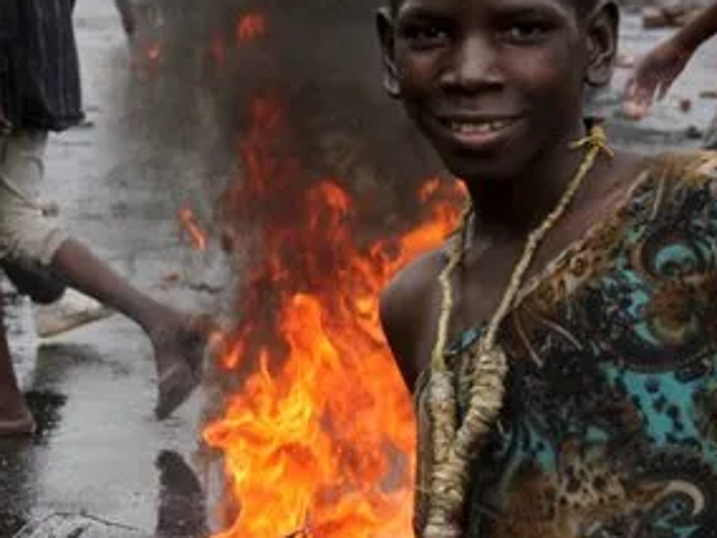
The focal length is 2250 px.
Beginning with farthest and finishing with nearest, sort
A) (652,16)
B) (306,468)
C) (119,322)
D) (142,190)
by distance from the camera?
(652,16) → (142,190) → (119,322) → (306,468)

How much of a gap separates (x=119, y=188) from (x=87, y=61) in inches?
194

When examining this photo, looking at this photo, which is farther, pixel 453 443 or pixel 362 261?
pixel 362 261

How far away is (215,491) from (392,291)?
3652mm

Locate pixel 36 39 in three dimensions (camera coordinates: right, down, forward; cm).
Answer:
(-93, -66, 647)

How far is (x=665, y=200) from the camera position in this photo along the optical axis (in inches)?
90.8

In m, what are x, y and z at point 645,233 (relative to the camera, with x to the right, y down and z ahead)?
(0.29, -0.04, 2.30)

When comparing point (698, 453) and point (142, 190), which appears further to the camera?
point (142, 190)

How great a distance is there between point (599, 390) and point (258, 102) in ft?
9.76

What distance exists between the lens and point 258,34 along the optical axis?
518 cm

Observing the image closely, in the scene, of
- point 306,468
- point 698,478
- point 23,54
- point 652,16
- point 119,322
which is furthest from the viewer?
point 652,16

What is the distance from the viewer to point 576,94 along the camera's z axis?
7.97ft

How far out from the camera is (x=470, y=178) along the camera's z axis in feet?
7.95

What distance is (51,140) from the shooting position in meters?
12.0

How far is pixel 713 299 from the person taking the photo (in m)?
2.29

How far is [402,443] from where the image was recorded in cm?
462

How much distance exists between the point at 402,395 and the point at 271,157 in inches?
28.4

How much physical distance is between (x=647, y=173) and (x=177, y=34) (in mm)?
3371

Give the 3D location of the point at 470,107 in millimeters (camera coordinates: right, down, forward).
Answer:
(118, -170, 2367)

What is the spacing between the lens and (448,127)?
7.83ft

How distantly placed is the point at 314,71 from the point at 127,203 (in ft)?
17.2

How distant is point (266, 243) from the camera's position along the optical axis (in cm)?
516
